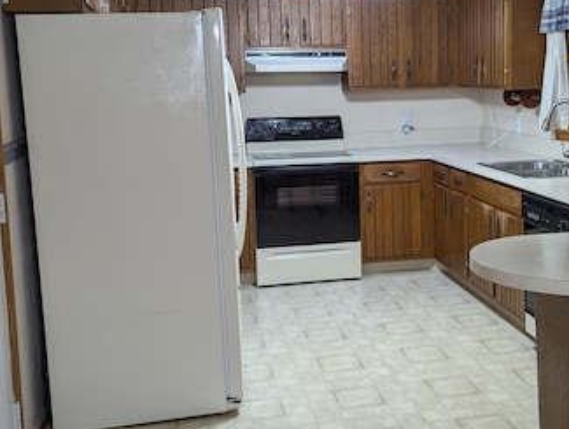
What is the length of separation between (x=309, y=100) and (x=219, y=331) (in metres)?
3.10

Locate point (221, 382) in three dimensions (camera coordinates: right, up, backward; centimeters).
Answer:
(-27, -73, -353)

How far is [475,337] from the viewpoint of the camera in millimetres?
4356

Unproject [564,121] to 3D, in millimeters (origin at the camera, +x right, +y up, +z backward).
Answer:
(1759, 582, -4735)

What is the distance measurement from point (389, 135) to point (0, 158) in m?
3.77

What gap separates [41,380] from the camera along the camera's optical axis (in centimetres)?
365

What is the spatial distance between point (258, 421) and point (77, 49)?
1725 mm

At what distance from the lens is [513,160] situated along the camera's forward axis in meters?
5.01

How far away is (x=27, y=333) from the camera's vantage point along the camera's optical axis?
3445 mm

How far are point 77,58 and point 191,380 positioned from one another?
4.71ft

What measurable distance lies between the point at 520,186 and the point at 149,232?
1.88 metres

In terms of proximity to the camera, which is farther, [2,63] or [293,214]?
[293,214]

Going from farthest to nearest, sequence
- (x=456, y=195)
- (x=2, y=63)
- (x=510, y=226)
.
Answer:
(x=456, y=195), (x=510, y=226), (x=2, y=63)

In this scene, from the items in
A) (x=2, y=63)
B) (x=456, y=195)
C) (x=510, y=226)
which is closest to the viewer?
(x=2, y=63)

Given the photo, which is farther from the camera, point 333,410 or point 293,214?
point 293,214

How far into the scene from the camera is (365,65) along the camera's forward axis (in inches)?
236

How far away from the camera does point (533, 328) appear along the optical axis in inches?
165

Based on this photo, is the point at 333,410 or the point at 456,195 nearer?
the point at 333,410

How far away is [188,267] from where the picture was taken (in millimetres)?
3451

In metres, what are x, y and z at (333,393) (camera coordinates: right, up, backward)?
(0.24, -0.84, -3.72)

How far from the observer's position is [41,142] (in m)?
3.31

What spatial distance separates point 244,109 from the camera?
20.1 feet

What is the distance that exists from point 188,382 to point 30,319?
715 millimetres
